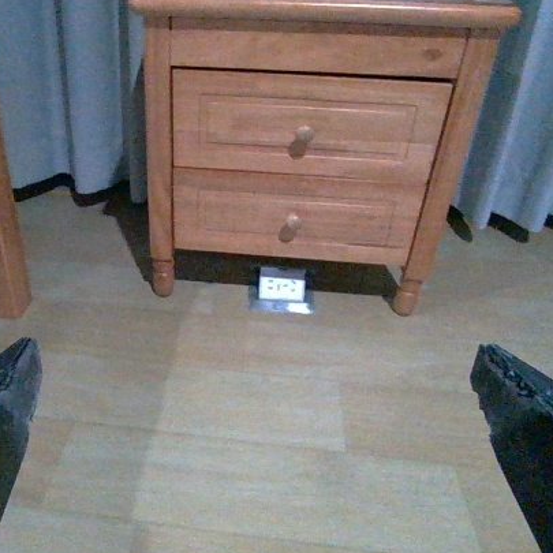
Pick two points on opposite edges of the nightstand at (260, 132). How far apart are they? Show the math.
Real size ≈ 44.4 cm
Opposite edges: (147, 124), (466, 149)
Apparent size = sqrt((466 - 147)^2 + (149 - 124)^2) = 320 px
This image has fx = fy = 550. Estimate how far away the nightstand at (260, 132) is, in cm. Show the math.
Depth = focal length * real size / apparent size = 550 * 44.4 / 320 = 76.3 cm
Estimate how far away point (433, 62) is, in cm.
69.6
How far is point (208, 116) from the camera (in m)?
0.775
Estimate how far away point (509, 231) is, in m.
1.171
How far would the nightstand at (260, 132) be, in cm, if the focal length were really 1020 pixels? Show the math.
Depth = focal length * real size / apparent size = 1020 * 44.4 / 320 = 141.5 cm
